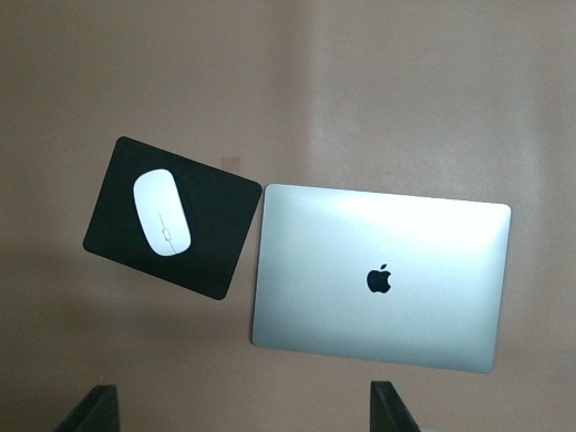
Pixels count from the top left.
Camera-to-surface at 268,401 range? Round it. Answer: 55 cm.
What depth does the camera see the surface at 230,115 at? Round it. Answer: 56 cm.
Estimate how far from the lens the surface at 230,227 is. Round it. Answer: 56 cm.
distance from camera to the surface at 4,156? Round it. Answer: 58 cm.
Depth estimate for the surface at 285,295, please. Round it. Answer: 55 cm.
